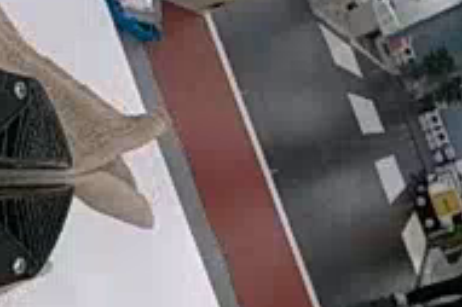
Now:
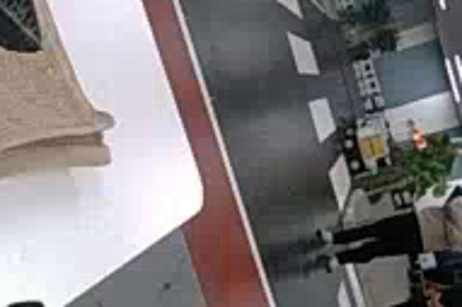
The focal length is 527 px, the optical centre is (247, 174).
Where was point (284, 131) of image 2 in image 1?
[350, 195]
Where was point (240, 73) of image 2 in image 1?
[301, 141]
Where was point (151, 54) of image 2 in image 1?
[164, 190]
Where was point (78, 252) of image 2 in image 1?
out of view
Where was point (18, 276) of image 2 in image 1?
out of view
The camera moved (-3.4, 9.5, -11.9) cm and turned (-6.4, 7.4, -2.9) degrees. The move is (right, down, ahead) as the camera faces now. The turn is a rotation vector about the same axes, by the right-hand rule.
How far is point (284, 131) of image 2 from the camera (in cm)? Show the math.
Same point in image 1: (350, 195)
Lens distortion: small
With the camera's turn undone = (350, 195) rotated by (6.4, -7.4, 2.9) degrees = (281, 140)
Disparity in y = 140 − 131 = 9 px, too small to triangulate
Estimated depth ≈ 513.6 cm
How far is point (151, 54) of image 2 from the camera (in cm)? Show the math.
Same point in image 1: (164, 190)
Lens distortion: small
With the camera's turn undone = (164, 190) rotated by (6.4, -7.4, 2.9) degrees = (93, 124)
Disparity in y = 124 − 54 = 70 px
Pixels from centre = 124 − 174 = -50 px
Depth = (focal length × move down − pixels from centre × move ahead) ÷ disparity = (527 × 9.5 − (-50) × (-11.9)) ÷ 70 = (5006.5 − 595) ÷ 70 = 4411.5 ÷ 70 = 63.0 cm
